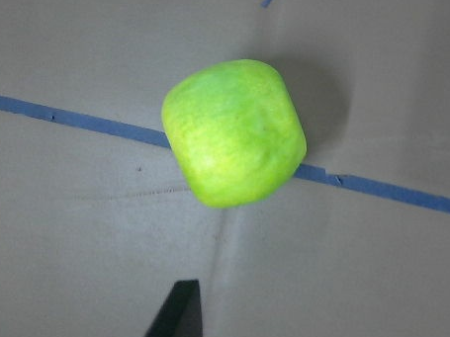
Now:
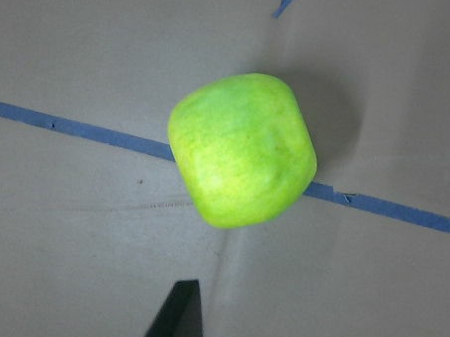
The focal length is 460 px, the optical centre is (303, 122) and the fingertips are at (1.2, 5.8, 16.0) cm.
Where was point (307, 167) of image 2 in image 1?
[295, 147]
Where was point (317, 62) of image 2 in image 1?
[305, 48]
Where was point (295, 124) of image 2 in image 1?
[282, 105]
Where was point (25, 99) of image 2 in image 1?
[25, 92]
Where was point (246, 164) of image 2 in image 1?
[235, 143]
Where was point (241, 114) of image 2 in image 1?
[230, 96]
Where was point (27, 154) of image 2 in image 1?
[28, 146]
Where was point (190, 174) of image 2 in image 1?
[183, 155]
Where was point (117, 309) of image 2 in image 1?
[119, 294]
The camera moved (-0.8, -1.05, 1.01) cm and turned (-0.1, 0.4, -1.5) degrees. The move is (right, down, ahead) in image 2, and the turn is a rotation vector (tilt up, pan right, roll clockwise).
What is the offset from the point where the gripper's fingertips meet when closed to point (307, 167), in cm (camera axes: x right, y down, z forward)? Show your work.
Same point in image 1: (295, 147)
Lens distortion: small
With the camera's turn undone = (295, 147) rotated by (0.1, -0.4, 1.5) degrees = (291, 146)
Parallax in y = 146 - 167 = -21 px
Pixels from centre = 146 - 122 = 24 px
Depth = (focal length × move down - pixels from centre × move ahead) / parallax = (460 × (-1.05) - 24 × 1.01) / (-21) = (-483 - 24.24) / (-21) = -507.24 / (-21) = 24.2 cm
Right of the camera = (x - centre x) × depth / focal length = (307 - 303) × 24.2 / 460 = 0.2 cm
Down from the camera = (y - centre y) × depth / focal length = (167 - 122) × 24.2 / 460 = 2.4 cm
Offset = (right, down, depth) - fingertips = (0.2, 2.4, 24.2) - (1.2, 5.8, 16.0) = (-1.0, -3.4, 8.2) cm
If I closed now, would that point be between the fingertips? no
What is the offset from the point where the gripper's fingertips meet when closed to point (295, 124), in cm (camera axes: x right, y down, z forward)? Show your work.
Same point in image 1: (282, 105)
Lens distortion: small
With the camera's turn undone = (282, 105) rotated by (0.1, -0.4, 1.5) degrees = (279, 104)
Parallax in y = 104 - 124 = -20 px
Pixels from centre = 104 - 122 = -18 px
Depth = (focal length × move down - pixels from centre × move ahead) / parallax = (460 × (-1.05) - (-18) × 1.01) / (-20) = (-483 - (-18.18)) / (-20) = -464.82 / (-20) = 23.2 cm
Right of the camera = (x - centre x) × depth / focal length = (295 - 303) × 23.2 / 460 = -0.4 cm
Down from the camera = (y - centre y) × depth / focal length = (124 - 122) × 23.2 / 460 = 0.1 cm
Offset = (right, down, depth) - fingertips = (-0.4, 0.1, 23.2) - (1.2, 5.8, 16.0) = (-1.6, -5.7, 7.2) cm
If I closed now, would that point be between the fingertips? no
